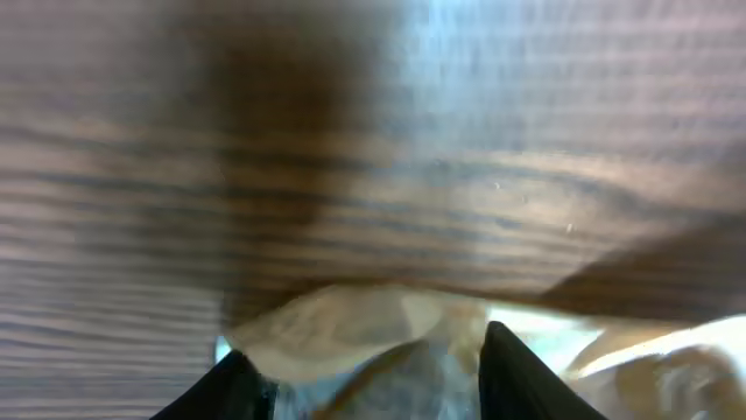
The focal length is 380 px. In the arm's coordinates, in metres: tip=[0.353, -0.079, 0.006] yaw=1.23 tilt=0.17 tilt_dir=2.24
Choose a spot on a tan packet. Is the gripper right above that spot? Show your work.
Tan packet: pixel (350, 321)
Going straight down, the gripper lands at: (369, 332)
Error right in the picture ≈ -0.005 m
Error up in the picture ≈ 0.002 m
Picture right, in the arm's axes = (cos(yaw), sin(yaw)) = (cos(1.23), sin(1.23)) = (0.334, 0.942)
Picture up, in the arm's axes = (-sin(yaw), cos(yaw)) = (-0.942, 0.334)
Move = error right · picture right + error up · picture up = -0.005 · (0.334, 0.942) + 0.002 · (-0.942, 0.334) = (-0.004, -0.004) m
Target = tip + move = (0.353, -0.079) + (-0.004, -0.004) = (0.349, -0.083) m
Length of the move = √((-0.004)² + (-0.004)²) = 0.006 m
Lined up (within 0.02 m)? 0.006 < 0.02, so yes
